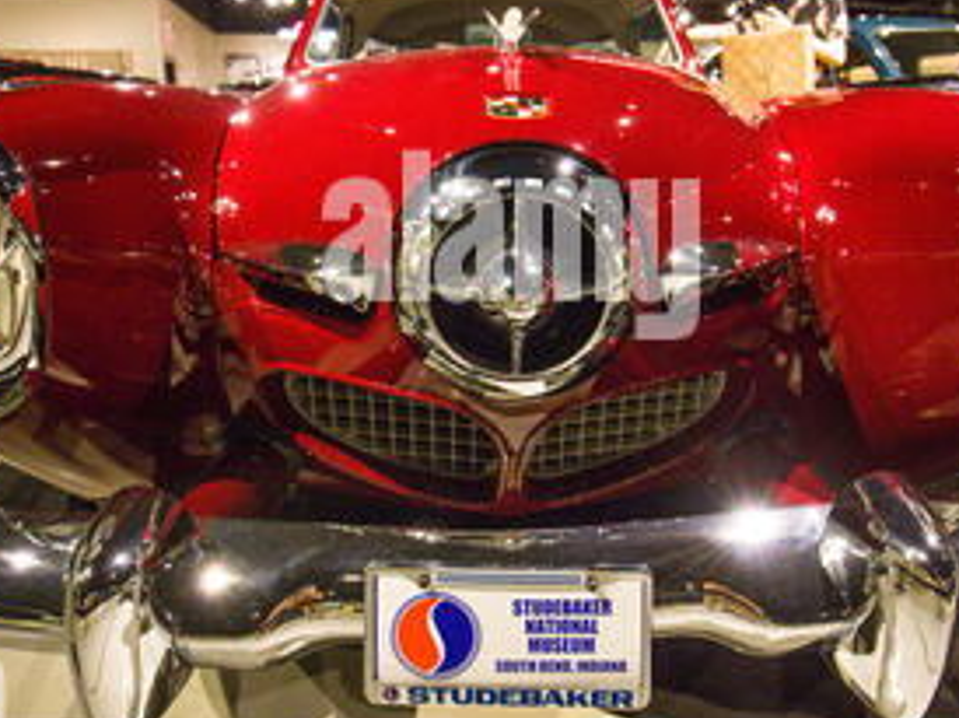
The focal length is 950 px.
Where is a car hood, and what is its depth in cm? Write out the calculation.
Pixel: (456, 113)
Endpoints: (225, 155), (764, 127)
Apparent size = sqrt((764 - 225)^2 + (155 - 127)^2) = 540 px
True size: about 85.9 cm
Distance = focal length * true size / apparent size = 950 * 85.9 / 540 = 151.1 cm
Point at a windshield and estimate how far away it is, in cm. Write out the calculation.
Pixel: (484, 5)
Endpoints: (320, 15), (663, 15)
Apparent size = 663 - 320 = 343 px
True size: about 96.8 cm
Distance = focal length * true size / apparent size = 950 * 96.8 / 343 = 268.1 cm
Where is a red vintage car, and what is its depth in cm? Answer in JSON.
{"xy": [491, 359], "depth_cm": 134.9}
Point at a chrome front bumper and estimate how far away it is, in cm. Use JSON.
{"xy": [309, 579], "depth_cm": 124.4}
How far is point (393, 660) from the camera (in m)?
1.260
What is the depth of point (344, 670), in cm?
184.6
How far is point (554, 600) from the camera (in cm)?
124.3
